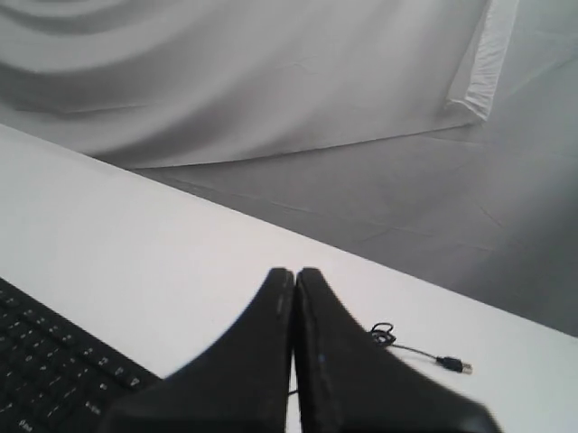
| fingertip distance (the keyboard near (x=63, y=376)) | 336 mm |
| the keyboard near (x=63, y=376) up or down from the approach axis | down |
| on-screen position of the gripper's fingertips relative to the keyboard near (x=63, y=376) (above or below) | above |
